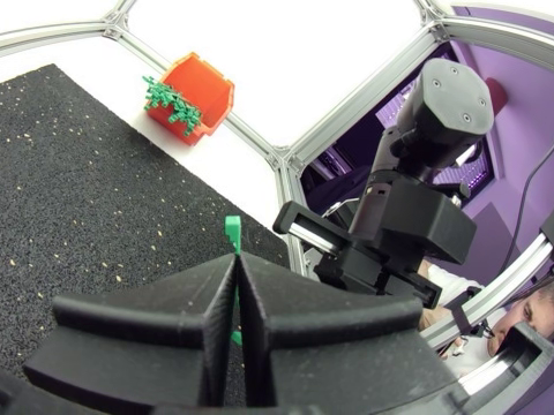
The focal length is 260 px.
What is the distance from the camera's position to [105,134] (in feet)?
1.023

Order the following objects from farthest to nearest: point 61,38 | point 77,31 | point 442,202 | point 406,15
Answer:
point 406,15 → point 77,31 → point 61,38 → point 442,202

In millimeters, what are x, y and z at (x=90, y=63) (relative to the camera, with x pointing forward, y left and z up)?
(383, 382, 301)

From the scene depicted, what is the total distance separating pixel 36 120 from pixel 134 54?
489 mm

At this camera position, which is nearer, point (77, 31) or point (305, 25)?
point (77, 31)

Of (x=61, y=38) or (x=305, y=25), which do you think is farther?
(x=305, y=25)

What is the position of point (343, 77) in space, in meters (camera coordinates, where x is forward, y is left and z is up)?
(0.720, -0.217, 0.391)

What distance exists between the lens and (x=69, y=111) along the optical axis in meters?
0.270

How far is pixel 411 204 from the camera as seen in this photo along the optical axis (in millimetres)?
139

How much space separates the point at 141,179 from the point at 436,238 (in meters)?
0.346

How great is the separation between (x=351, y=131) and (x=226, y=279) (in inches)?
78.45

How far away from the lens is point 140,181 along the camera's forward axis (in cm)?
32.3

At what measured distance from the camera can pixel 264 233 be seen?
0.504m

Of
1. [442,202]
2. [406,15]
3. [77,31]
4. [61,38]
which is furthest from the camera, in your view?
[406,15]

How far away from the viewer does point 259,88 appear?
726 mm

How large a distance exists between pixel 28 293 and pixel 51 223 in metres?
0.080

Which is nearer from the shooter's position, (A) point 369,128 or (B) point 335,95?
(B) point 335,95

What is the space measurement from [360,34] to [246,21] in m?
0.343

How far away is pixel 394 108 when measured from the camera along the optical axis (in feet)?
8.274

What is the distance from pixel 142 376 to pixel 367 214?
18.9 cm

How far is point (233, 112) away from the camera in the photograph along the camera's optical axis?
76.3cm

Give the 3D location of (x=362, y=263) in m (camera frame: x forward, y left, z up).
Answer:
(0.163, -0.057, -0.037)

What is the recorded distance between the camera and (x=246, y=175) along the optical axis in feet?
2.086
